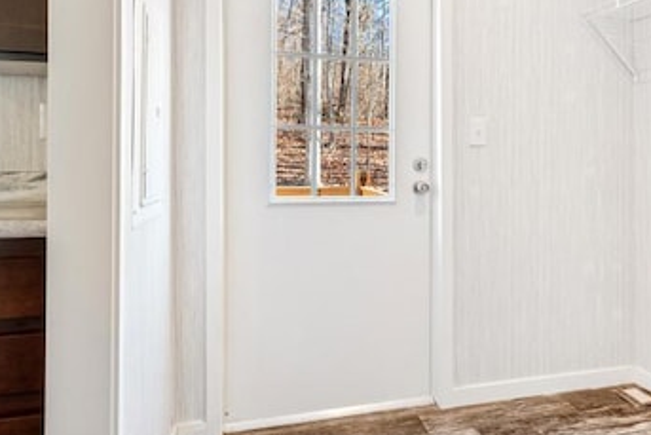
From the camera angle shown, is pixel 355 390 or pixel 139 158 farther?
pixel 355 390

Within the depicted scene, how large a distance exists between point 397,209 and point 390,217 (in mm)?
49

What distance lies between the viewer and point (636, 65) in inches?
92.2

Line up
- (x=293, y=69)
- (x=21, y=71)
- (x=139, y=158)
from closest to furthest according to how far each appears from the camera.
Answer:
(x=139, y=158) < (x=21, y=71) < (x=293, y=69)

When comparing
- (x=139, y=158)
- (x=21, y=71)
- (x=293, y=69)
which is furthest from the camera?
(x=293, y=69)

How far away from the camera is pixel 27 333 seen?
146 centimetres

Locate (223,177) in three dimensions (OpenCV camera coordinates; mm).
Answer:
(-389, -170, 2184)

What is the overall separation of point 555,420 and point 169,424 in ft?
5.05

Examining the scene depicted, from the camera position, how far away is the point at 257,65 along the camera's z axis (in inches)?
86.6

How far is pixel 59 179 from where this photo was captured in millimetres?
1338

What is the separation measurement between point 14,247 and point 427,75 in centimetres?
164

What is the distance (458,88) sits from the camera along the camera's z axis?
7.39ft

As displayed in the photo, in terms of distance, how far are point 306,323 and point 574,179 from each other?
55.2 inches

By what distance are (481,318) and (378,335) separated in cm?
47

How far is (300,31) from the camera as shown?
86.9 inches

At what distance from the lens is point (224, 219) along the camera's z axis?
2254 mm

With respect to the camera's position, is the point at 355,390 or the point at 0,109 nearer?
the point at 0,109

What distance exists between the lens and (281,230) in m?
2.30

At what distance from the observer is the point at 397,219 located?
92.9 inches

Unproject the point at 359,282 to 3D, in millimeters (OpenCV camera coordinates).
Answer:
(165, 270, 2357)

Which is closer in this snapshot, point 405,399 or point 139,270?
point 139,270

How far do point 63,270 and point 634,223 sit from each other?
2.39 m

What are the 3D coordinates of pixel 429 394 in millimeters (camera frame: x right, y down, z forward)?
(489, 783, 2453)
